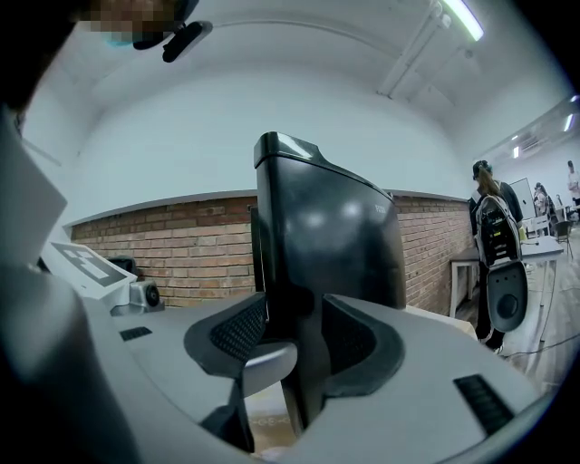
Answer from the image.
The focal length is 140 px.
For this image, is the camera closer to the point at (308, 283) or not, when compared with the point at (286, 103)?

yes

What's the distance to the point at (253, 173) from the camera position?

I'd estimate 68.1 centimeters.

the point at (311, 222) further from lens than the point at (237, 281)

no

How far does the point at (293, 160) lie from the point of view of this shot?

Roughly 12.5 centimeters.

Could you tell me how far apart the point at (237, 281) and the point at (253, 173) really are?

~58.8 centimeters

The point at (236, 245) — depth?

Somewhere near 73.4 centimeters.

Let me check the distance from the point at (308, 283) to the point at (293, 160).

Around 11.3 centimeters.

